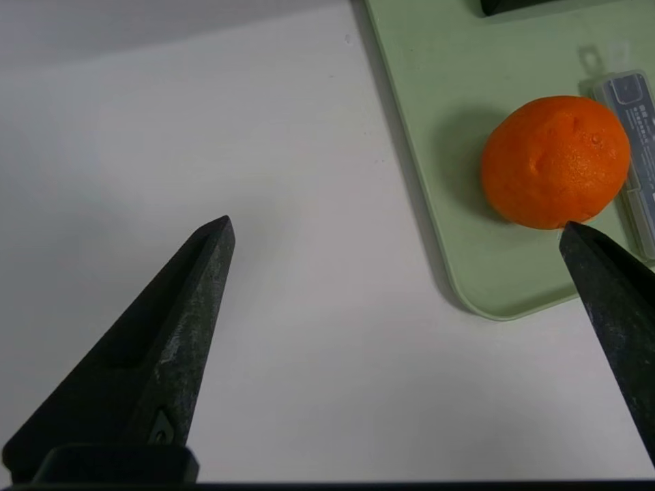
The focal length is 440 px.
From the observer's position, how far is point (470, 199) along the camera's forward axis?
27.5cm

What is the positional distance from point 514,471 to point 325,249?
185 mm

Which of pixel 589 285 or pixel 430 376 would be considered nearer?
pixel 589 285

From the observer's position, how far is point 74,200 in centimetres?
26.2

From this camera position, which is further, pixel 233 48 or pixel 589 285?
pixel 233 48

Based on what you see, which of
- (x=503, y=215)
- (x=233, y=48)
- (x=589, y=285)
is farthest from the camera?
(x=233, y=48)

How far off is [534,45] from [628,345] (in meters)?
0.264

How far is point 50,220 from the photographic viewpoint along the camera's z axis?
0.260 metres

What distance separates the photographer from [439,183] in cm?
27.4

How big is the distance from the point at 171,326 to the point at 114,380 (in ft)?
0.043

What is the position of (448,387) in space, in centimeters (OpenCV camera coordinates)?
(7.6, 8.9, 26.8)

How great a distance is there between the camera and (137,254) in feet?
0.859

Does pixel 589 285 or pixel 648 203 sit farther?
pixel 648 203

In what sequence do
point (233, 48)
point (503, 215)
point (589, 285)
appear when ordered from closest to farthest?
point (589, 285) → point (503, 215) → point (233, 48)

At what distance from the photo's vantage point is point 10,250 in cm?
25.8

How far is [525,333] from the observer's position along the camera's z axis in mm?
274

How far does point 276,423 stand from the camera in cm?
26.0

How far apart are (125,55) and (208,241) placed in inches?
8.45

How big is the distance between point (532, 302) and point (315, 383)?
14.7 cm

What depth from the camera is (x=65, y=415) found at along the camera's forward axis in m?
0.069

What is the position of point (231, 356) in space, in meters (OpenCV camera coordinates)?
(-0.055, 0.065, 0.261)

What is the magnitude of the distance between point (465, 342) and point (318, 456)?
0.113 meters

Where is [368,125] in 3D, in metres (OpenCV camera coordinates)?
(0.027, -0.076, 0.277)
